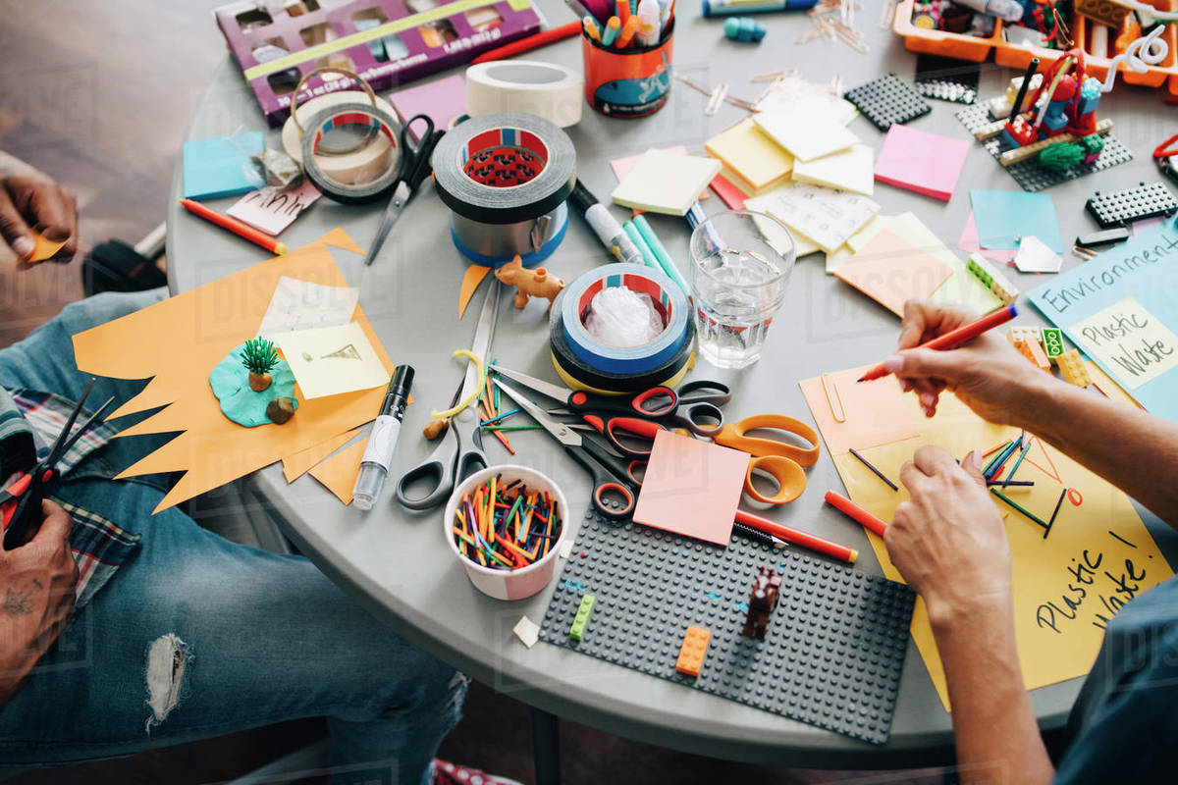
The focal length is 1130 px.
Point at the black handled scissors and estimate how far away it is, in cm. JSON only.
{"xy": [461, 427], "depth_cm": 77.3}
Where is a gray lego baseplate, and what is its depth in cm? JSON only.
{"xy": [709, 592], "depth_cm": 70.9}
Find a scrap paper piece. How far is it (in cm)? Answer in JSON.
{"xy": [190, 366], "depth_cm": 81.4}
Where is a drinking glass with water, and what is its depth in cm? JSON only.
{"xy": [737, 284], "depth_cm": 84.0}
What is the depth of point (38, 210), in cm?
90.0
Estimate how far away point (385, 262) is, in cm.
87.1
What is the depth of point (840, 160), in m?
0.92
